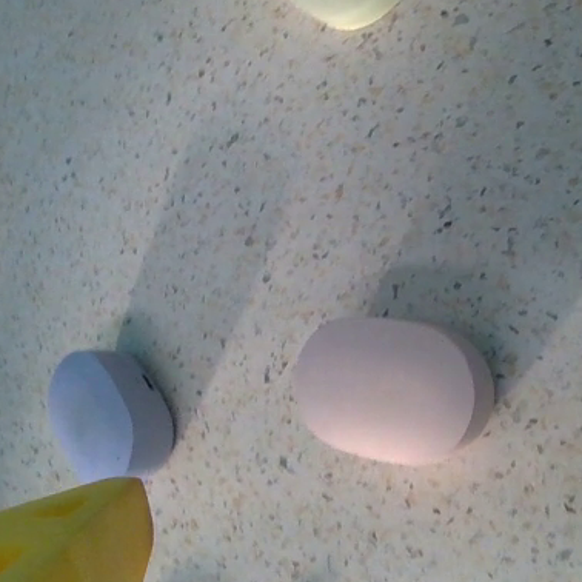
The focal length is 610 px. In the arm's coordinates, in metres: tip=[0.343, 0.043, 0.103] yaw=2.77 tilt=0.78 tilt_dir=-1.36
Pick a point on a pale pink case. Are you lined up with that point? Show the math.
Pale pink case: at (391, 391)
Spot straight below the gripper: (534, 451)
Offset right in the image ≈ -0.033 m
Offset up in the image ≈ 0.017 m
Image right, in the arm's axes = (cos(yaw), sin(yaw)) = (cos(2.77), sin(2.77)) = (-0.932, 0.363)
Image up, in the arm's axes = (-sin(yaw), cos(yaw)) = (-0.363, -0.932)
Move = offset right × image right + offset up × image up = -0.033 × (-0.932, 0.363) + 0.017 × (-0.363, -0.932) = (0.025, -0.028) m
New position = tip + move = (0.343, 0.043) + (0.025, -0.028) = (0.368, 0.015) m
Distance to move = √(0.025² + (-0.028)²) = 0.038 m
Lined up (within 0.02 m)? 0.038 ≥ 0.02, so no
